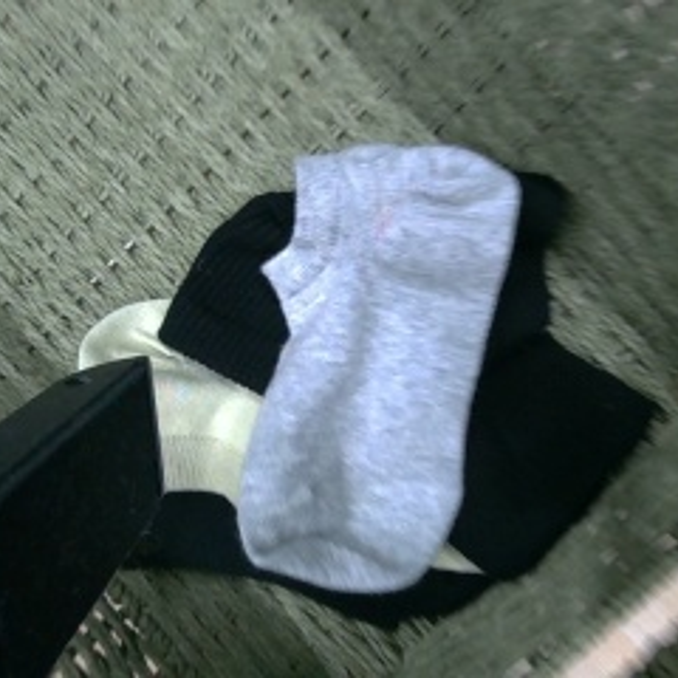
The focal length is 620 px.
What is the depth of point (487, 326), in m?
0.191
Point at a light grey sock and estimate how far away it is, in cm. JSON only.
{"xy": [385, 275], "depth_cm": 18.9}
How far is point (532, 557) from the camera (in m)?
0.187
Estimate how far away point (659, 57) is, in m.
0.162
